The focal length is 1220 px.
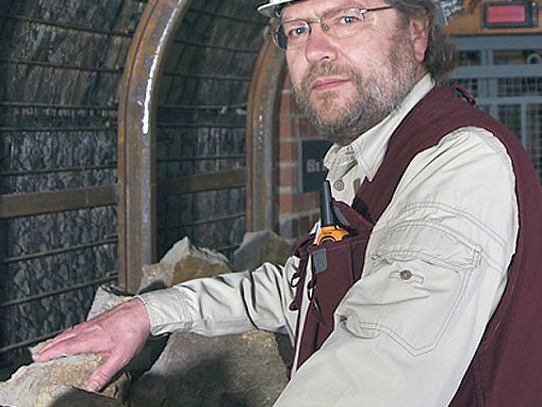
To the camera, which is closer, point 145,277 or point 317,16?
point 317,16

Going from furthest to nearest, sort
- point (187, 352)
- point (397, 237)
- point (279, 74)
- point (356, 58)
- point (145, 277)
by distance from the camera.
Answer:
point (279, 74) > point (145, 277) > point (187, 352) > point (356, 58) > point (397, 237)

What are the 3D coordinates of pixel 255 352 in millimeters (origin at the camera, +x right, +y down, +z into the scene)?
(-41, 380, 3115)

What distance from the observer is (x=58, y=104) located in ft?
13.3

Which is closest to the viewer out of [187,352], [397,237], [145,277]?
[397,237]

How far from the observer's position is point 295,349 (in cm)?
191

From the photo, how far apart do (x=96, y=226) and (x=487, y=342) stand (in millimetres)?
2866

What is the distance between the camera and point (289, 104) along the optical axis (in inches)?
233

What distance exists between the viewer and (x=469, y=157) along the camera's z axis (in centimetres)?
163

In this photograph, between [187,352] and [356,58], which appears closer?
[356,58]

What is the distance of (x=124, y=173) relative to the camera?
431cm

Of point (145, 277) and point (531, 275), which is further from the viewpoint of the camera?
point (145, 277)

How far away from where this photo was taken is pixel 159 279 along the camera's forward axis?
12.8ft

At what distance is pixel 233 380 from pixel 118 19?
66.5 inches

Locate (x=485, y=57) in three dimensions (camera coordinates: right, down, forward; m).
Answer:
(1.16, -0.79, 6.63)

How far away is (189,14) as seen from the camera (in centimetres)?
482

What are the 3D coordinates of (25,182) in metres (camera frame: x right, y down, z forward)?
(-0.78, -0.07, 3.86)

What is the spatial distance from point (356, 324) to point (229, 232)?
4076mm

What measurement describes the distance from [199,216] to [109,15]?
1.25 meters

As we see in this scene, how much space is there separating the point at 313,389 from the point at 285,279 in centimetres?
89

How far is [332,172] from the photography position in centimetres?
202

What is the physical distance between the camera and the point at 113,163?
448 centimetres

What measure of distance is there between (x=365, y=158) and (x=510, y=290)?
0.36 meters
